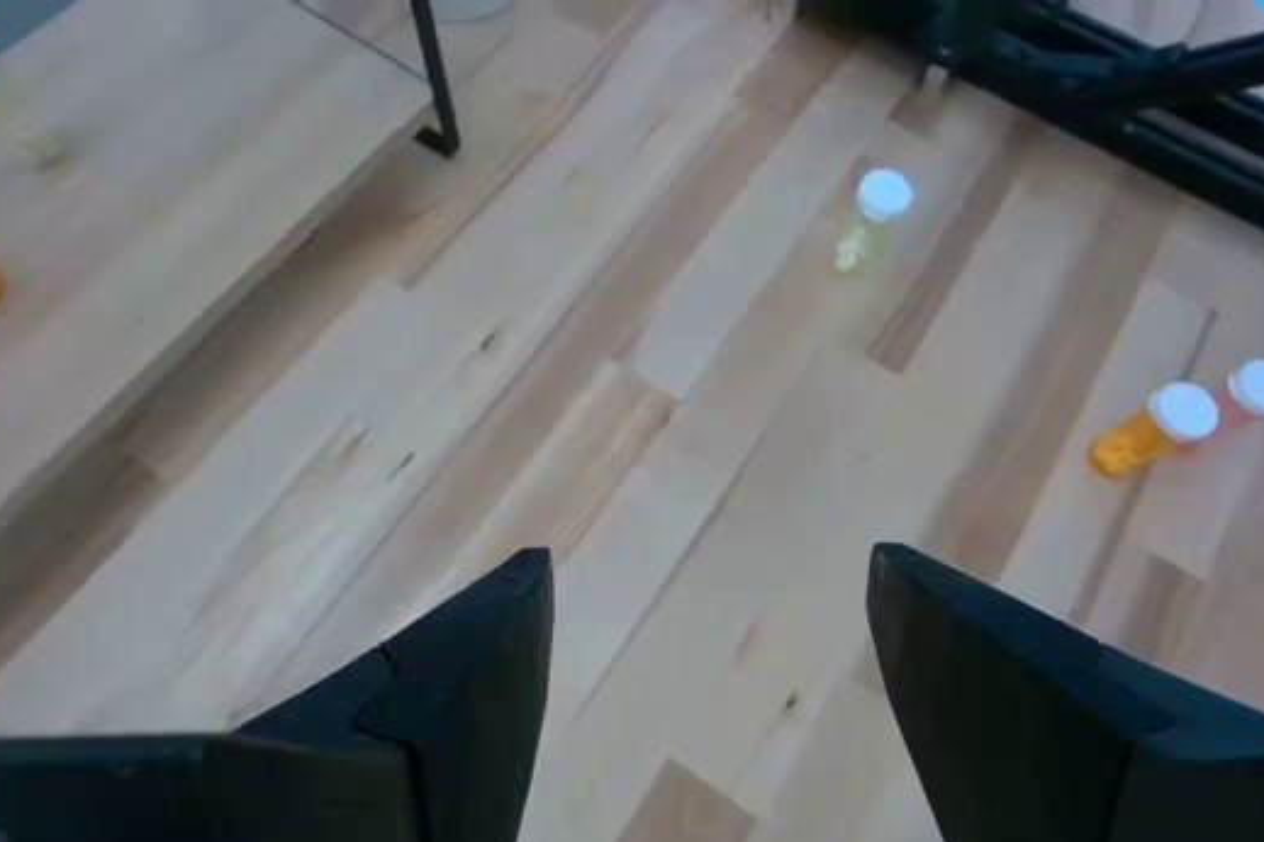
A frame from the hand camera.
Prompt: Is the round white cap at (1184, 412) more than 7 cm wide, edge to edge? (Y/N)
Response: N

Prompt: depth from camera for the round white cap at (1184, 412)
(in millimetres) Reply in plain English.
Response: The distance from the camera to the round white cap at (1184, 412) is 349 mm.

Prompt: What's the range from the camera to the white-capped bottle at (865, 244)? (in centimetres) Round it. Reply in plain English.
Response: From the viewpoint of this photo, the white-capped bottle at (865, 244) is 45 cm away.

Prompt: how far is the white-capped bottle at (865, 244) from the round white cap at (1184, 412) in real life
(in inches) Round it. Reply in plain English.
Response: The straight-line distance between the round white cap at (1184, 412) and the white-capped bottle at (865, 244) is 7 in.

